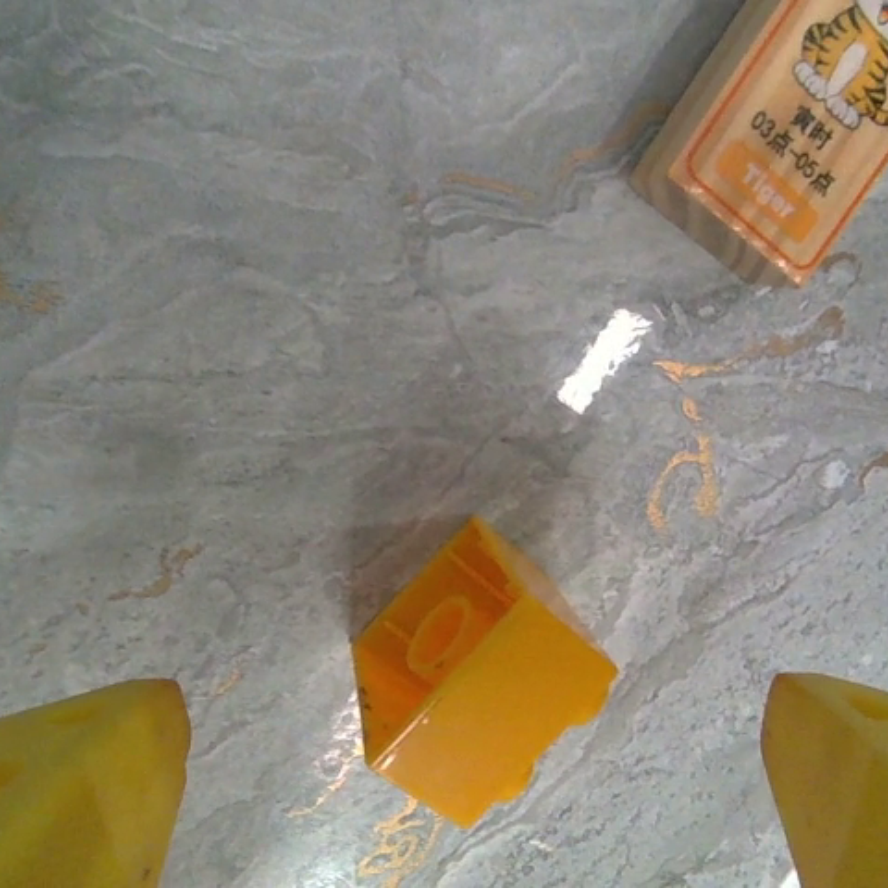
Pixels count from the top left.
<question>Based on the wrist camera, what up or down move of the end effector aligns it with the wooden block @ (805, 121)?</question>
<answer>69 millimetres up</answer>
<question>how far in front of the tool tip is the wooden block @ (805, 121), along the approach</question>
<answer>44 millimetres</answer>
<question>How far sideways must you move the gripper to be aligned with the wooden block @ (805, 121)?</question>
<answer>47 millimetres right</answer>
